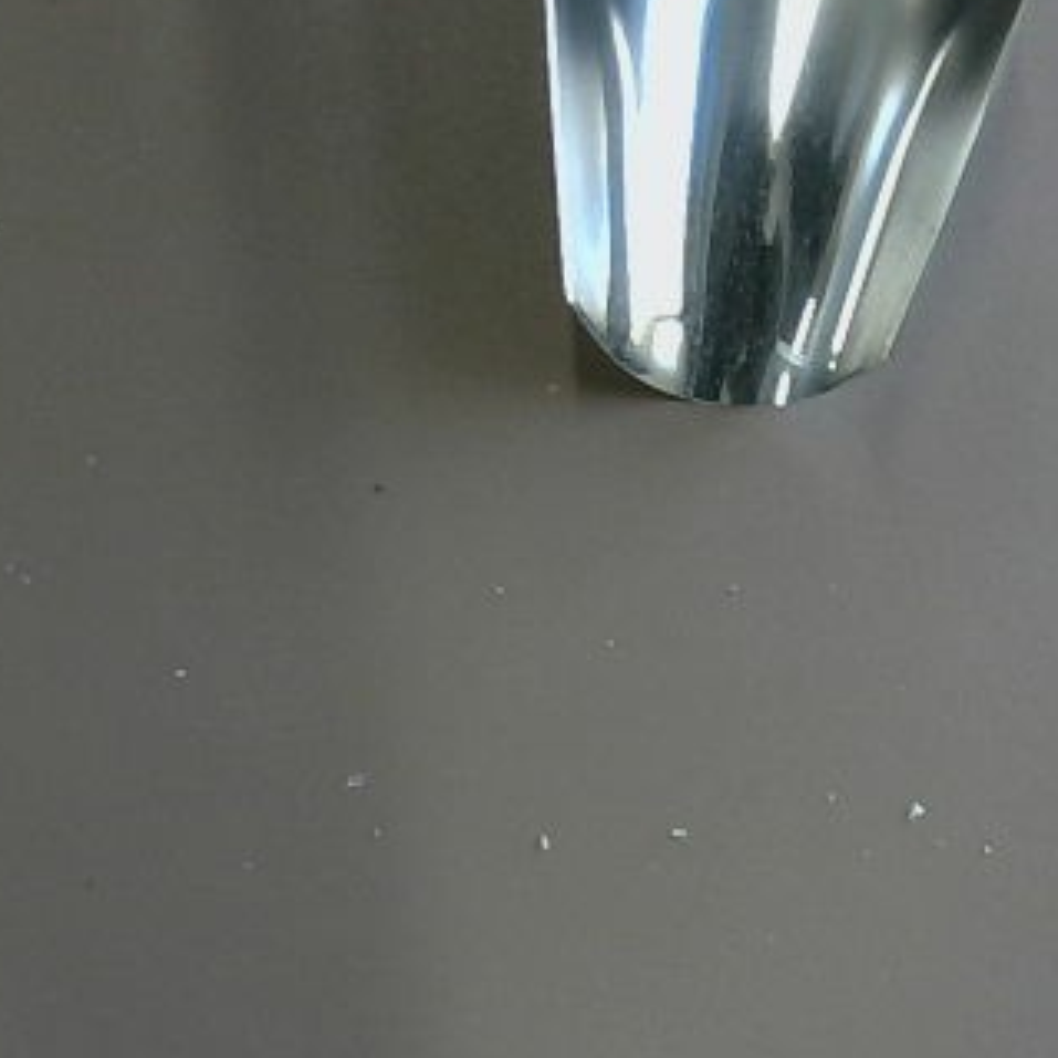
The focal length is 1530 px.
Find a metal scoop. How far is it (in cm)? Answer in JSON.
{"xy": [777, 14], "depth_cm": 30.4}
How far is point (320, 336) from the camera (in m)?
0.324
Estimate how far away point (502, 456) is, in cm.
32.7
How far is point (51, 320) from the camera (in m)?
0.321
